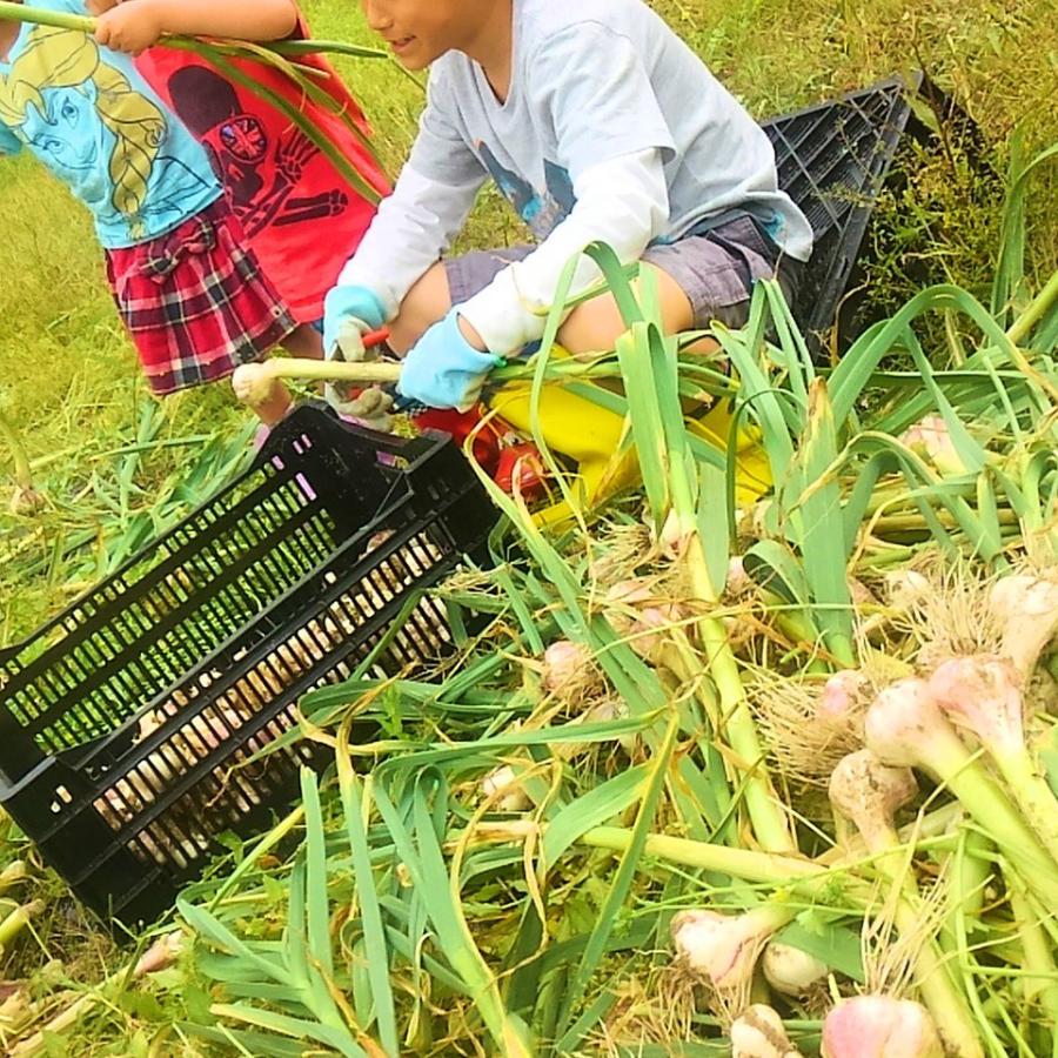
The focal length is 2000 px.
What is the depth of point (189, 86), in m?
2.039
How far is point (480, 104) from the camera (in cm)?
186.7
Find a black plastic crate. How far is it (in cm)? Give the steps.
Location: (849, 181)
Edges: (802, 327), (891, 78)
Apparent size = sqrt((891 - 802)^2 + (327 - 78)^2) = 264 px
True size ≈ 26.1 cm
Distance from the camera = focal length * true size / apparent size = 2000 * 26.1 / 264 = 197.7 cm
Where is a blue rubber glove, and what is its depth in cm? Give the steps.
Location: (446, 368)
Edges: (403, 396), (474, 348)
Apparent size = sqrt((474 - 403)^2 + (396 - 348)^2) = 86 px
True size ≈ 7.1 cm
Distance from the camera = focal length * true size / apparent size = 2000 * 7.1 / 86 = 165.1 cm
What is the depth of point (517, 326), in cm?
166.9
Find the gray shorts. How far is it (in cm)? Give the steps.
Location: (684, 261)
Edges: (444, 268), (801, 268)
Apparent size = 801 - 444 = 357 px
True size ≈ 31.4 cm
Distance from the camera = focal length * true size / apparent size = 2000 * 31.4 / 357 = 175.9 cm
